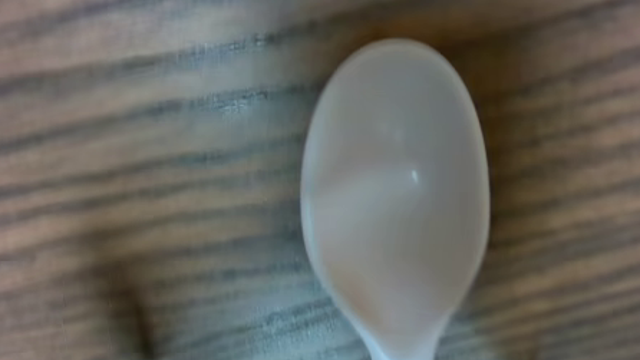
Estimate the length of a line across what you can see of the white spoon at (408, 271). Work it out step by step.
True span ≈ 3.0 cm
Edge pixels: (314, 271), (477, 271)
Apparent span = 477 − 314 = 163 px
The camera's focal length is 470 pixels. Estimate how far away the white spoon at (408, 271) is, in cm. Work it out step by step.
Depth = focal length × true span / apparent span = 470 × 3.0 / 163 = 8.7 cm
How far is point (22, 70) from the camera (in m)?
0.080
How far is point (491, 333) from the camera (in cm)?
10.1
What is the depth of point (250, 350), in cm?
10.4
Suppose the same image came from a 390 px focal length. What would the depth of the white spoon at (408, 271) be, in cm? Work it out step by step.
Depth = focal length × true span / apparent span = 390 × 3.0 / 163 = 7.2 cm
